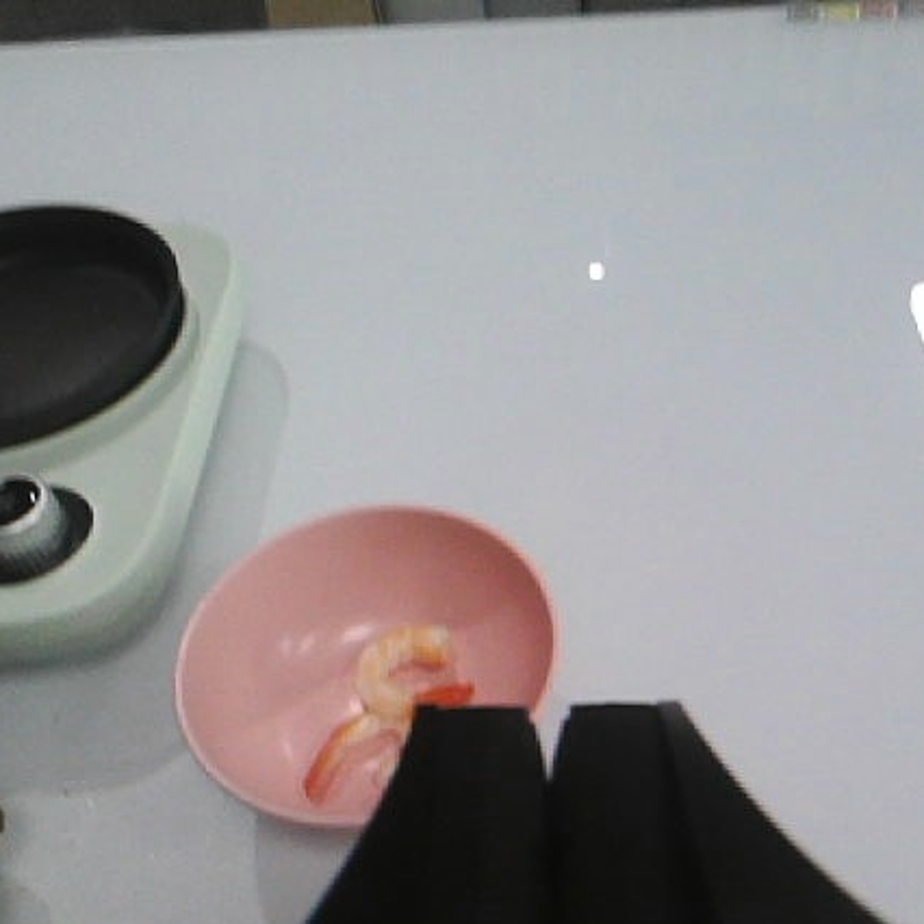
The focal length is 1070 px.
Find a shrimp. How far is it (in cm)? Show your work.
Position in the image: (389, 693)
Opposite edges: (304, 784), (450, 642)
Span in pixels = sqrt((450 - 304)**2 + (784 - 642)**2) = 204 px
Physical span ~ 7.6 cm
Distance from the camera = focal length * physical span / span in pixels = 1070 * 7.6 / 204 = 39.9 cm
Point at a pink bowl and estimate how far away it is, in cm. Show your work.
Position in the image: (272, 645)
Opposite edges: (198, 758), (517, 552)
Span in pixels = sqrt((517 - 198)**2 + (758 - 552)**2) = 380 px
Physical span ~ 13.3 cm
Distance from the camera = focal length * physical span / span in pixels = 1070 * 13.3 / 380 = 37.5 cm
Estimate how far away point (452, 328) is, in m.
0.59
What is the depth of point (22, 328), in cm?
51.0
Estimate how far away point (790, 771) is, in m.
0.41
